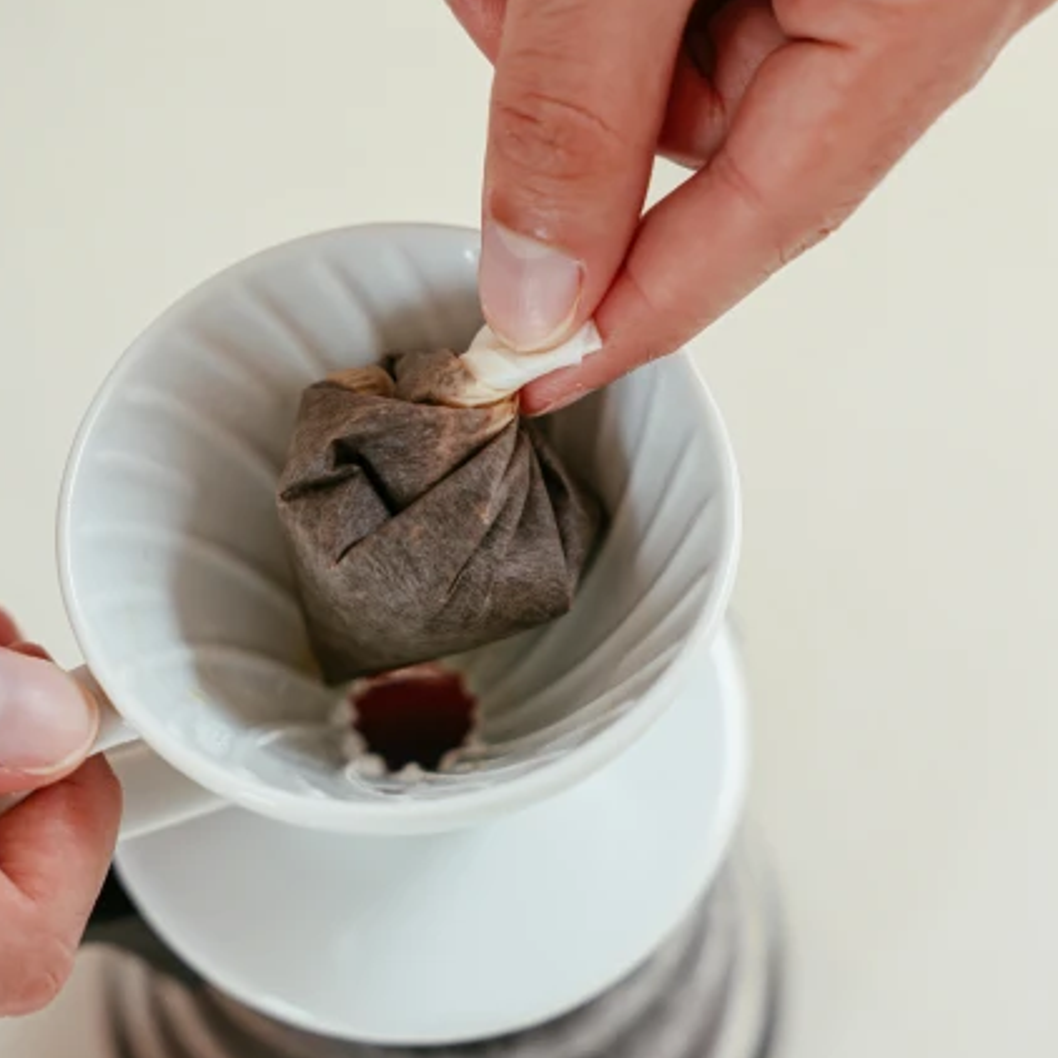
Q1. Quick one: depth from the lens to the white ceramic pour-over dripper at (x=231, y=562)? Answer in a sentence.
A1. The depth is 39.9 cm.

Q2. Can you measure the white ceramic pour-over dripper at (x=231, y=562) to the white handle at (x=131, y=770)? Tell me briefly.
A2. Straight line: 4.3 cm.

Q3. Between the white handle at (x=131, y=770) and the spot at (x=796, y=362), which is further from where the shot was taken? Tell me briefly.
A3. Farther: the spot at (x=796, y=362)

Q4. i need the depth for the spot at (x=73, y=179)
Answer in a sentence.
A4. Its depth is about 55.8 cm.

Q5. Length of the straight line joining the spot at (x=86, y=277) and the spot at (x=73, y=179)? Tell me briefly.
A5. Best guess: 3.0 cm.

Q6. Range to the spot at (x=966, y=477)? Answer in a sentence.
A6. That's 50.6 cm.

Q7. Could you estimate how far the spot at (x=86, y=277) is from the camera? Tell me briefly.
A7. Maybe 54.3 cm.

